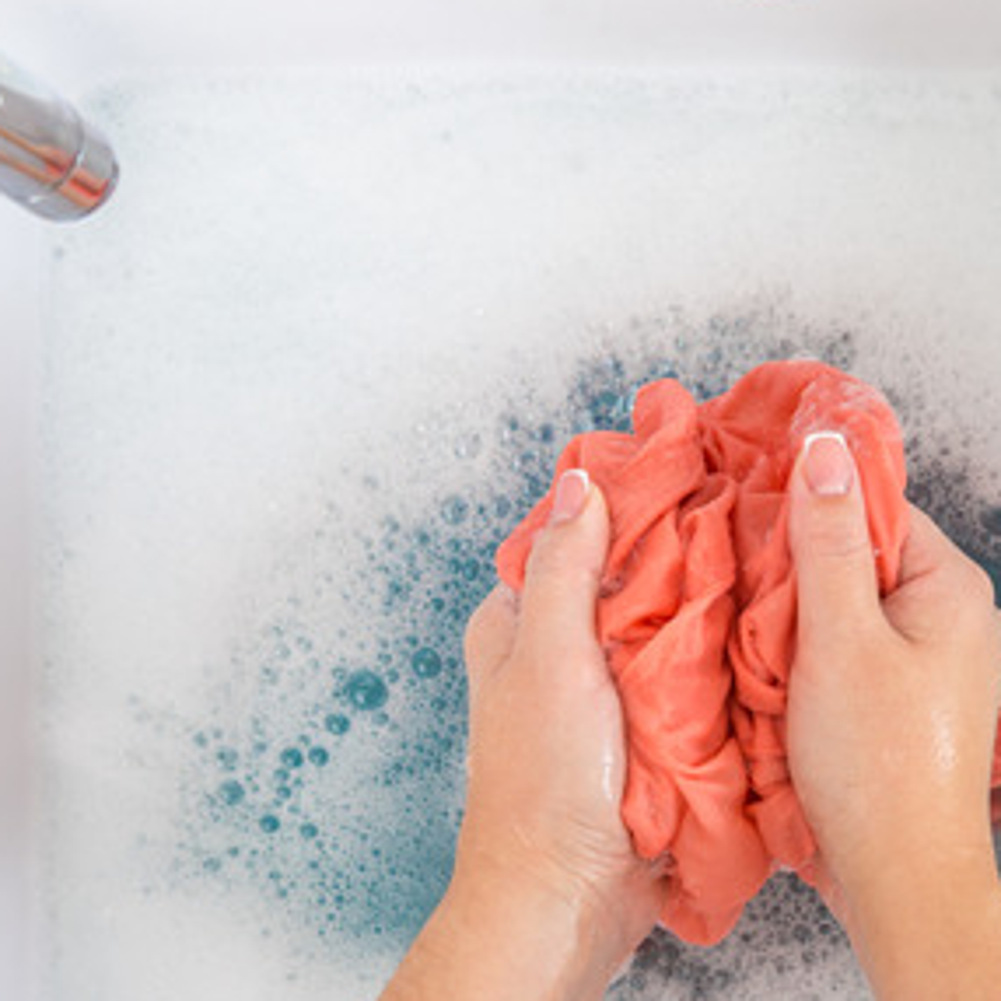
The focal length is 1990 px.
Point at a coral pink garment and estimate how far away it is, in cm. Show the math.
Pixel: (743, 624)
Edges: (715, 400), (736, 918)
Size in pixels = √((736 - 715)² + (918 - 400)²) = 518 px
True size ≈ 13.5 cm
Distance = focal length · true size / size in pixels = 1990 · 13.5 / 518 = 51.9 cm
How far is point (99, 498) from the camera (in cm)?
59.5
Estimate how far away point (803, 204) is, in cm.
59.9
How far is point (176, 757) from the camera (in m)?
0.593
